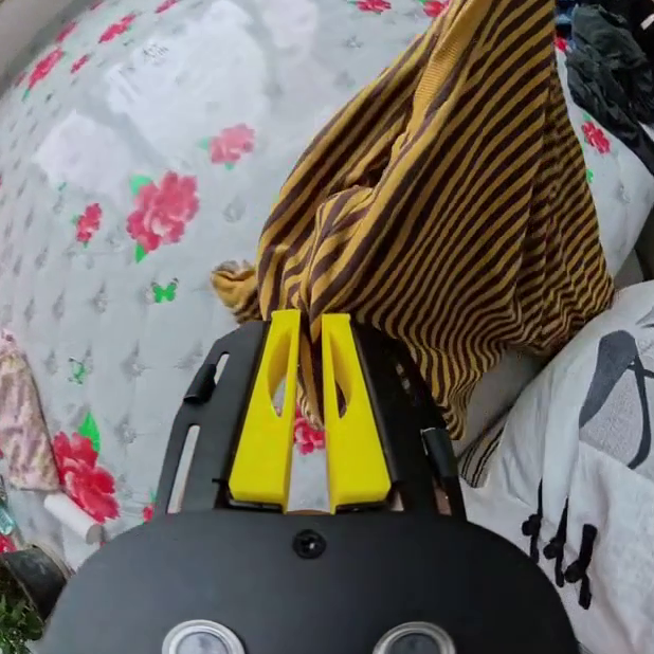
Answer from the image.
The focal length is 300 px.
Operator: Out of the spot at pixel (198, 148) and the spot at pixel (360, 498), which is closer in? Answer in a sentence.
Robot: The spot at pixel (360, 498) sits closer.
Operator: Checking: how far is the spot at pixel (232, 242) from my camera right now? Tell me briefly.
Robot: Close to 36.7cm.
Operator: Are the camera and the spot at pixel (142, 438) less than 15cm apart? Answer yes or no.
Robot: no
Operator: How far away from the viewer does the spot at pixel (124, 103) sit? Answer in a sentence.
Robot: Its depth is about 39.5cm.
Operator: Find the distance between the spot at pixel (159, 153) and the spot at pixel (232, 242). Tell me briefly.
Robot: Close to 22.1cm.
Operator: Work out how far the spot at pixel (159, 153) is from the camera's viewpoint. Answer in a sentence.
Robot: That's 38.2cm.
